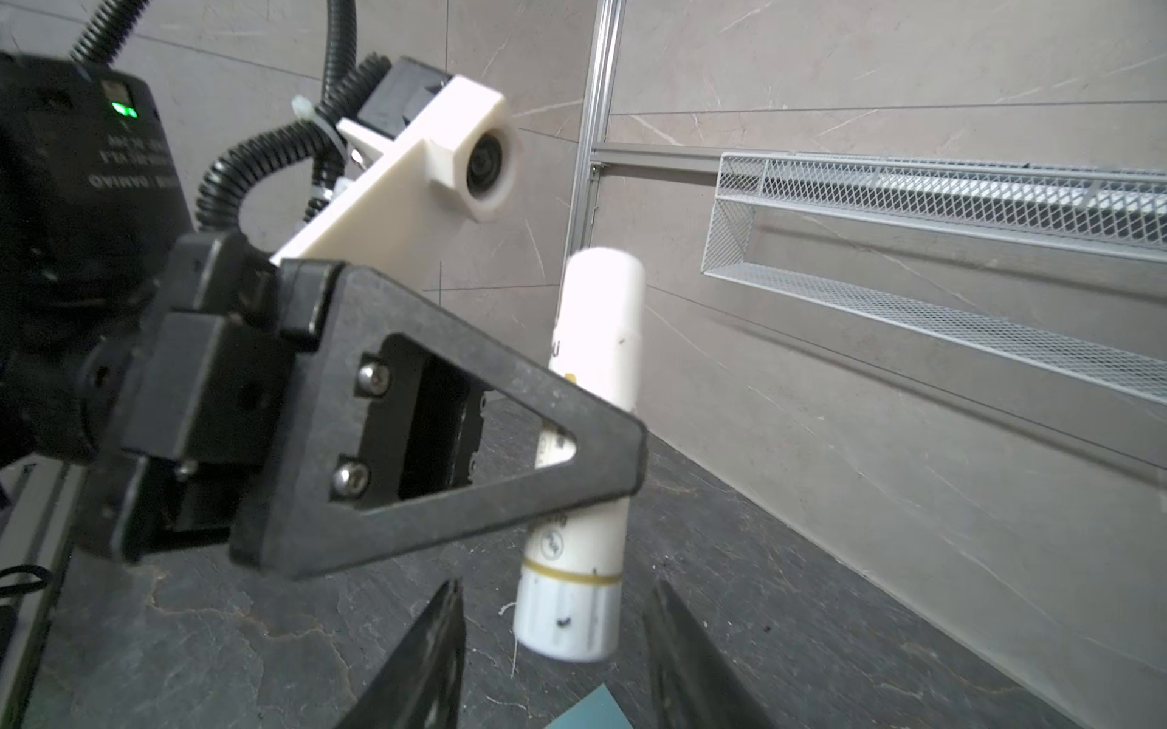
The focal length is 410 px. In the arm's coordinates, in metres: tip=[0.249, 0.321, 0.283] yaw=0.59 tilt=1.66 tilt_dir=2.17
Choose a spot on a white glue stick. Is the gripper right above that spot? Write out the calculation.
White glue stick: at (573, 555)
Where the gripper would land: (553, 598)
Error right in the picture ~ 0.003 m
Error up in the picture ~ 0.002 m
Picture right, in the arm's axes = (cos(yaw), sin(yaw)) = (cos(0.59), sin(0.59)) = (0.831, 0.556)
Picture up, in the arm's axes = (-sin(yaw), cos(yaw)) = (-0.556, 0.831)
Move = error right * picture right + error up * picture up = 0.003 * (0.831, 0.556) + 0.002 * (-0.556, 0.831) = (0.001, 0.003) m
Target = tip + move = (0.249, 0.321) + (0.001, 0.003) = (0.250, 0.324) m
Length of the move = sqrt(0.001**2 + 0.003**2) = 0.003 m
Lined up (within 0.02 m)? 0.003 < 0.02, so yes
